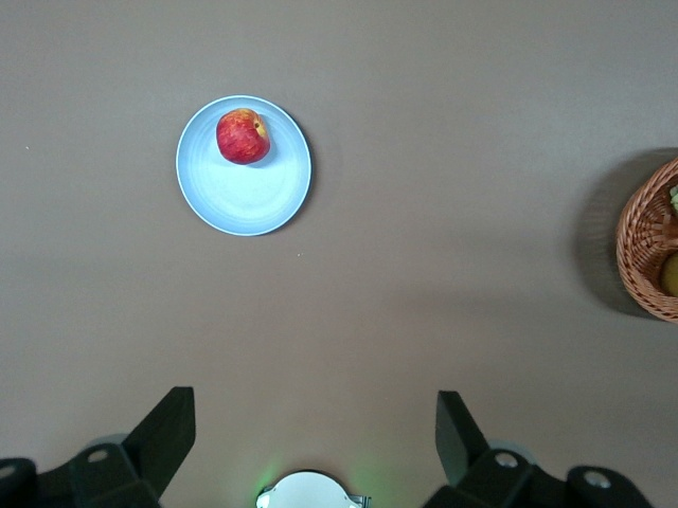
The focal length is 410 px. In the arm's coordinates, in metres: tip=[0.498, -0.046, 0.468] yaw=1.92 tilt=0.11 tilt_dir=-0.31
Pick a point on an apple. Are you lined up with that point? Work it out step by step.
Apple: at (242, 137)
Spot straight below the gripper: (356, 245)
Error right in the image ≈ -0.135 m
Error up in the image ≈ 0.151 m
Image right, in the arm's axes = (cos(yaw), sin(yaw)) = (cos(1.92), sin(1.92)) = (-0.342, 0.940)
Image up, in the arm's axes = (-sin(yaw), cos(yaw)) = (-0.940, -0.342)
Move = error right · image right + error up · image up = -0.135 · (-0.342, 0.940) + 0.151 · (-0.940, -0.342) = (-0.096, -0.179) m
Goal = tip + move = (0.498, -0.046) + (-0.096, -0.179) = (0.402, -0.225) m
Length of the move = √((-0.096)² + (-0.179)²) = 0.203 m
Lined up (within 0.02 m)? 0.203 ≥ 0.02, so no
